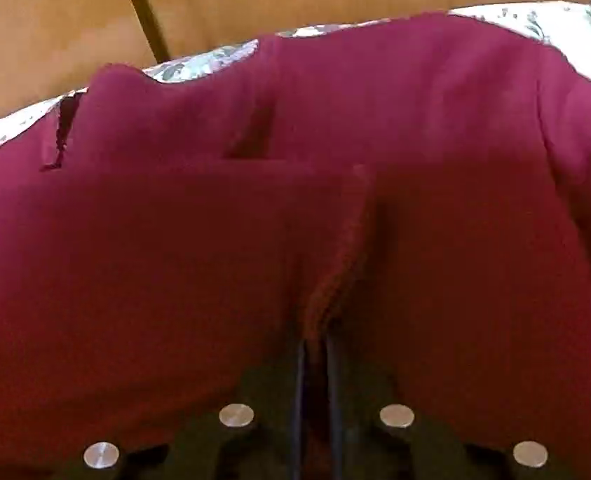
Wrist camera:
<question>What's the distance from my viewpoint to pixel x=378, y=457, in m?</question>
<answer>About 0.070m</answer>
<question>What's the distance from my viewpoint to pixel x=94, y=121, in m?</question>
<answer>About 0.184m</answer>
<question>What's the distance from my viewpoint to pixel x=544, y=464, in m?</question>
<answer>About 0.060m</answer>
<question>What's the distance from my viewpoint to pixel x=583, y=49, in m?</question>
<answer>About 0.185m</answer>
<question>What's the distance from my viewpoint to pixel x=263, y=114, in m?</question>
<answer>About 0.169m</answer>
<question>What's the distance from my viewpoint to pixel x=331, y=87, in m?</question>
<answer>About 0.166m</answer>
